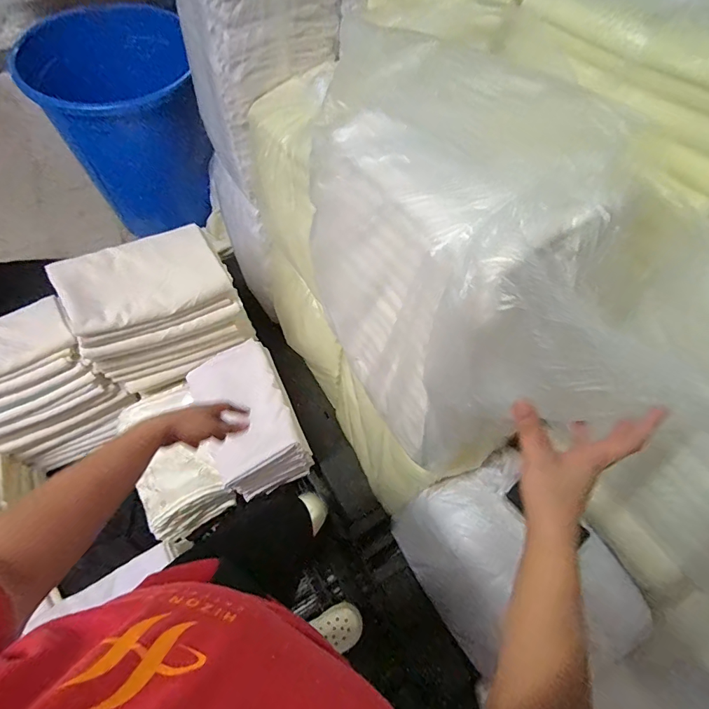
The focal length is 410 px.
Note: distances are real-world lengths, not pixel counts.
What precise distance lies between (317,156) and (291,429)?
2.660 feet

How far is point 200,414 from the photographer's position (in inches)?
21.68

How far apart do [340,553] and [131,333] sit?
2.997ft

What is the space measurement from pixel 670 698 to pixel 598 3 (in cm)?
120.4

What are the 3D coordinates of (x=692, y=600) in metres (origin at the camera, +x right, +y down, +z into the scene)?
(0.612, 0.446, 0.739)

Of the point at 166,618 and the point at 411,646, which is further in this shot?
the point at 411,646

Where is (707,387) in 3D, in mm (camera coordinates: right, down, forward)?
(322, 30, 371)

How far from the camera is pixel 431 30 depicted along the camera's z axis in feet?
2.052

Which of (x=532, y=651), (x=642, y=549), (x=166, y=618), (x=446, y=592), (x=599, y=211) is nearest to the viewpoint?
(x=166, y=618)

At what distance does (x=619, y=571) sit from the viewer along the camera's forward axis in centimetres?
80.9

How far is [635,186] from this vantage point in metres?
0.429

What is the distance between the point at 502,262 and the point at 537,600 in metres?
0.309

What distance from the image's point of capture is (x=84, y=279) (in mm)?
1000

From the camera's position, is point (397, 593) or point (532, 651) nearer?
point (532, 651)

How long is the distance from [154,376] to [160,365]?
2.44 inches

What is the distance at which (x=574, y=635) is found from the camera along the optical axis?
325mm

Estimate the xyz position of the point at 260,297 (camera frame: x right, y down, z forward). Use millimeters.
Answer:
(-340, -206, 1471)

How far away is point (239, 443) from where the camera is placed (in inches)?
48.70

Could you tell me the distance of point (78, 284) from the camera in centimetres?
99.5

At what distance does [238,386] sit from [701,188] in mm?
1137

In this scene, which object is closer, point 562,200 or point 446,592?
point 562,200

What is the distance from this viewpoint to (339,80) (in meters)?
0.648

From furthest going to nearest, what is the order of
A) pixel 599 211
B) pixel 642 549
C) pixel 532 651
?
pixel 642 549 > pixel 599 211 > pixel 532 651
